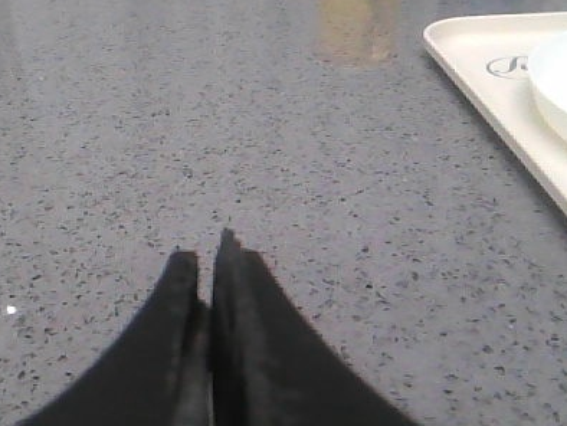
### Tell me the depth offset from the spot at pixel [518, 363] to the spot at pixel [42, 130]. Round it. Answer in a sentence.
The spot at pixel [42, 130] is farther from the camera than the spot at pixel [518, 363] by 12 cm.

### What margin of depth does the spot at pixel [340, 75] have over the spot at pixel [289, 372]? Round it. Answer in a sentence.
Along the depth axis, the spot at pixel [340, 75] lies beyond the spot at pixel [289, 372] by 31 cm.

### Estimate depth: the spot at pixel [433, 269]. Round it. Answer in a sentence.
Measured from the camera, the spot at pixel [433, 269] is 24 cm away.

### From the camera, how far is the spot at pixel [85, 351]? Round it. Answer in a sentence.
The spot at pixel [85, 351] is at a depth of 21 cm.

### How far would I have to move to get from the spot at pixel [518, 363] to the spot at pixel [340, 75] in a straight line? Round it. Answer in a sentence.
The spot at pixel [518, 363] and the spot at pixel [340, 75] are 22 cm apart.

